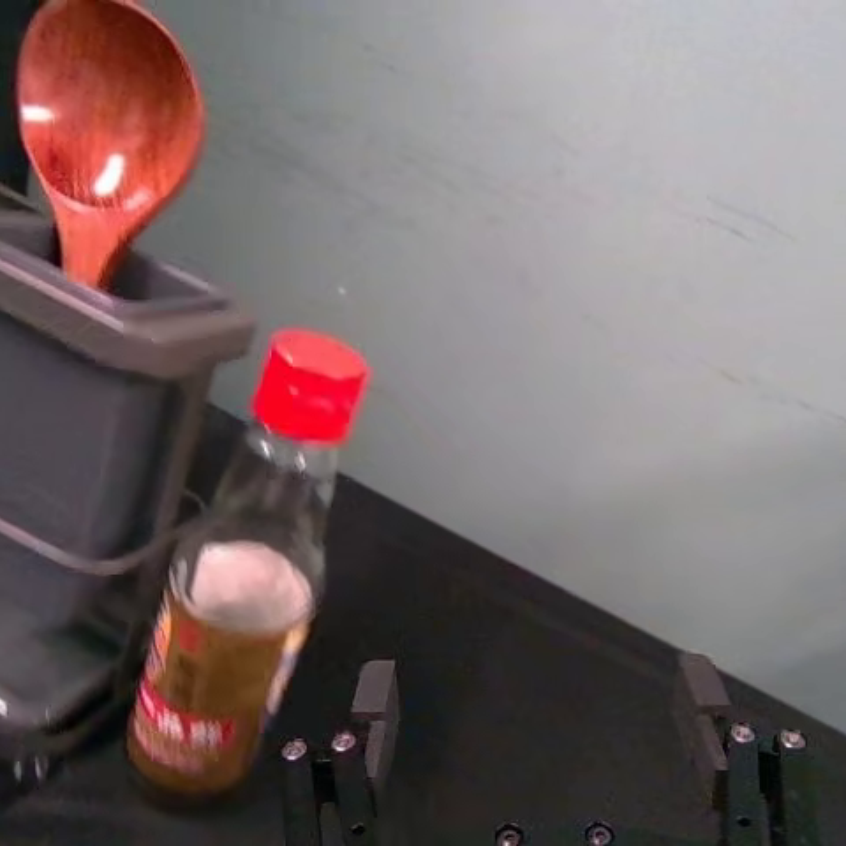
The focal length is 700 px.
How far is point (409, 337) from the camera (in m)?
0.778
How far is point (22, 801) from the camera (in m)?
0.223
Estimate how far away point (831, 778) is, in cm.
40.8
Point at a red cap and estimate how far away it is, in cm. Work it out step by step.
Location: (316, 378)
Endpoints: (263, 373), (359, 402)
Size in pixels = √((359 - 263)² + (402 - 373)²) = 100 px
Actual size ≈ 2.8 cm
Depth = focal length · actual size / size in pixels = 700 · 2.8 / 100 = 19.6 cm
